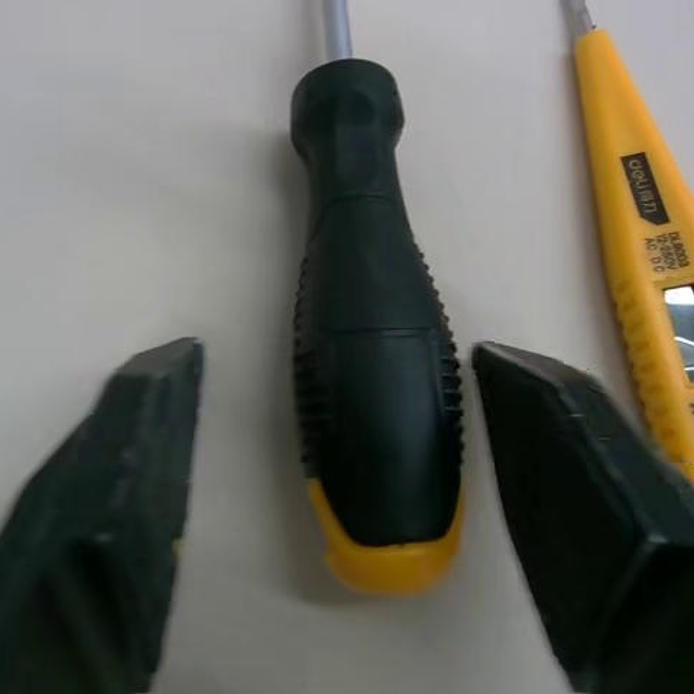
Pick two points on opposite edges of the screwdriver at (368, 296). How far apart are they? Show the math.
Physical span: about 2.4 cm
Edge pixels: (297, 299), (437, 294)
Span in the image = sqrt((437 - 297)^2 + (299 - 294)^2) = 140 px
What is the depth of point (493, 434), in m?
0.092
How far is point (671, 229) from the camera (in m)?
0.104
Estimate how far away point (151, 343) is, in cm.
10.1
